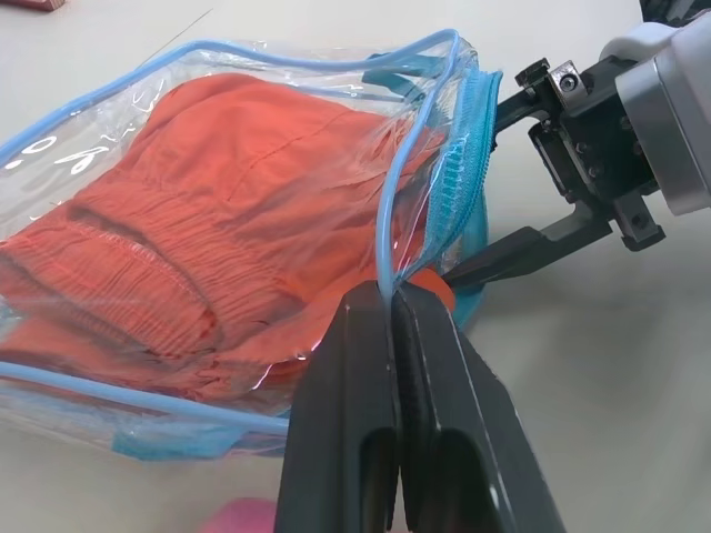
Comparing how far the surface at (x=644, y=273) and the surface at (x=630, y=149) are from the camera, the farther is the surface at (x=644, y=273).
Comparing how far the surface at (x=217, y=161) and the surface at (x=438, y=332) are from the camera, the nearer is the surface at (x=438, y=332).
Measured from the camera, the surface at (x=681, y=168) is 135 mm away.
